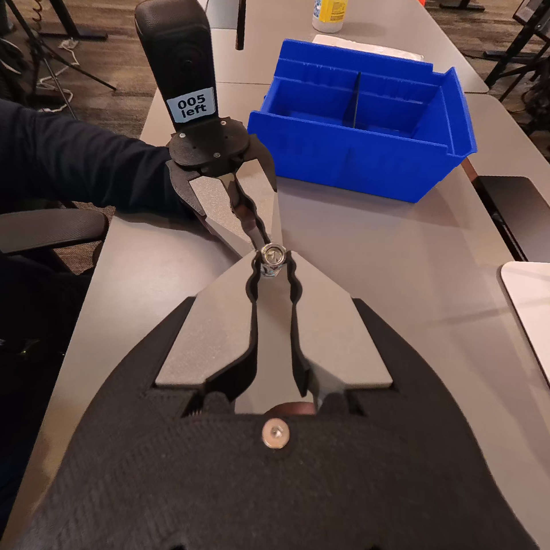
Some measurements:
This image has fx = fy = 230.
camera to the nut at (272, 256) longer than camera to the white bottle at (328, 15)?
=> no
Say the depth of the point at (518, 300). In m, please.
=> 0.30
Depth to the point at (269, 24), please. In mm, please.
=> 640
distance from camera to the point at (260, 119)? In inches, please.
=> 12
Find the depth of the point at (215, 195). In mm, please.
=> 194
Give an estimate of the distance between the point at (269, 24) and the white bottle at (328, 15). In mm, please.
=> 160
